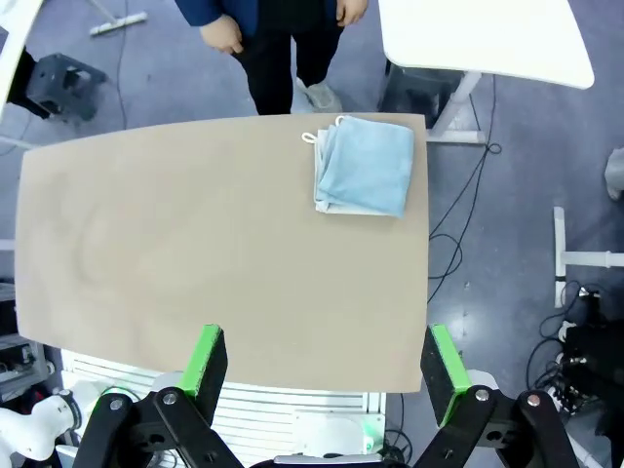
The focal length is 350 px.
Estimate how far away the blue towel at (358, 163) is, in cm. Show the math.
Physical size: about 18.7 cm
Endpoints: (321, 157), (410, 173)
Apparent size = sqrt((410 - 321)^2 + (173 - 157)^2) = 90 px
Depth = focal length * physical size / apparent size = 350 * 18.7 / 90 = 72.7 cm
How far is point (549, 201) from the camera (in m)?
1.505
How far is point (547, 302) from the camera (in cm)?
148.7
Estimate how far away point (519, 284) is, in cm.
151.0
